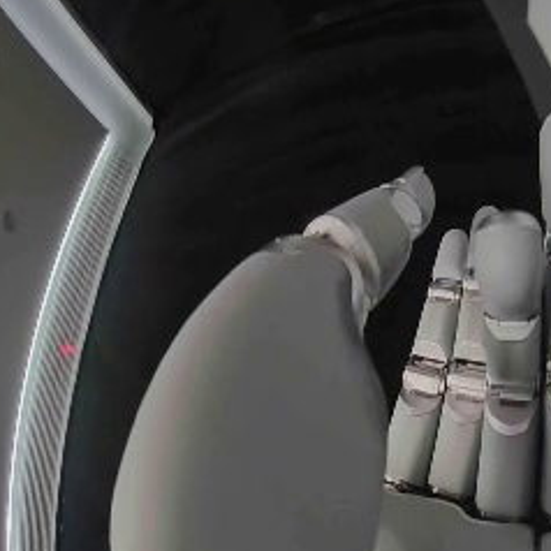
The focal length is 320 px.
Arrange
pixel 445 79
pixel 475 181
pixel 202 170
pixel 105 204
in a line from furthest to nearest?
pixel 105 204
pixel 202 170
pixel 445 79
pixel 475 181

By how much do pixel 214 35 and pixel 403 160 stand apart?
100.9 centimetres

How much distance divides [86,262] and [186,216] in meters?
0.59

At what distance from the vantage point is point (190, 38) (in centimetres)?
126.3

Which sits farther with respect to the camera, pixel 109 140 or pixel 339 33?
pixel 109 140

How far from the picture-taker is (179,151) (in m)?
1.35

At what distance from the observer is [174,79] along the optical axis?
1.41 meters

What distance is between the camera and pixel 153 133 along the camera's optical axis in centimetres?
170.5

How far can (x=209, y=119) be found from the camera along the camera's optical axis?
1305 mm

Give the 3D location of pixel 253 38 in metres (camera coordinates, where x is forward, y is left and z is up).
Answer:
(1.192, 0.129, 0.771)

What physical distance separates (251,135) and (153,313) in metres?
0.55

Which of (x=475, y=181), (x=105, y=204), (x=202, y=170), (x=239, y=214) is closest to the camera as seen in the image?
(x=475, y=181)

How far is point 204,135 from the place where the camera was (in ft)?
4.14

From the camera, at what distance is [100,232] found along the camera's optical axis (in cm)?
139.2

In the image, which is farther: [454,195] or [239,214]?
[239,214]

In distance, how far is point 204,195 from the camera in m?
1.06

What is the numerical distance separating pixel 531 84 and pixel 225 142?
0.98 metres

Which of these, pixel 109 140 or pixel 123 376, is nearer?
pixel 123 376

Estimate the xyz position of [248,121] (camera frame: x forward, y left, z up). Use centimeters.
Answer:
(110.2, 10.9, 43.5)

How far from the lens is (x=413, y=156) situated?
0.65m

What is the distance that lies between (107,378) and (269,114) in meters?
0.90

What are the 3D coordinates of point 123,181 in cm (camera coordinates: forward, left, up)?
(153.2, 77.6, 37.7)

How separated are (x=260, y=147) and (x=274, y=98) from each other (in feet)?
0.65
